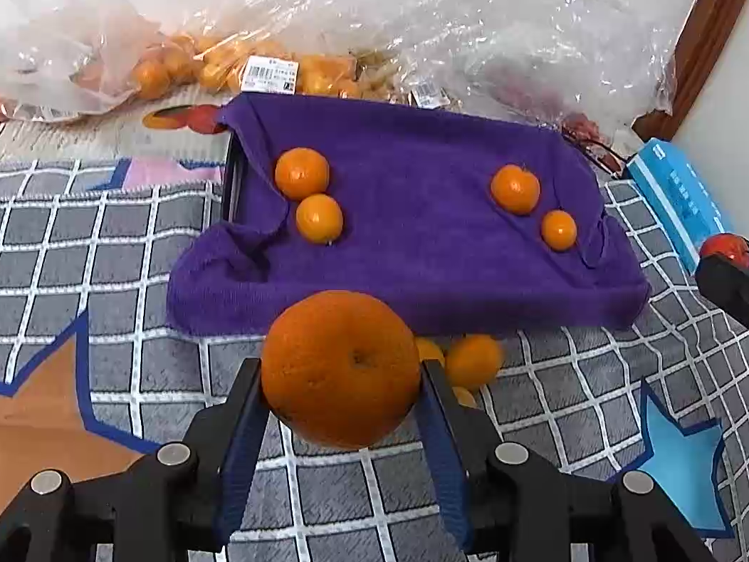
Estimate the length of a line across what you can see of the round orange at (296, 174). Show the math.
Actual size ≈ 4.0 cm
Edge pixels: (275, 182), (327, 163)
Size in pixels = √((327 − 275)² + (182 − 163)²) = 55 px
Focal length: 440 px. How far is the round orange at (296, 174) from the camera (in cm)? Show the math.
Depth = focal length × actual size ÷ size in pixels = 440 × 4.0 ÷ 55 = 32.0 cm
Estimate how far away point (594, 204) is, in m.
0.355
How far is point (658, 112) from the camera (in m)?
0.575
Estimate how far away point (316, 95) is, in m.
0.364
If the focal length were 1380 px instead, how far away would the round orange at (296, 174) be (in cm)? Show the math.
Depth = focal length × actual size ÷ size in pixels = 1380 × 4.0 ÷ 55 = 100.4 cm
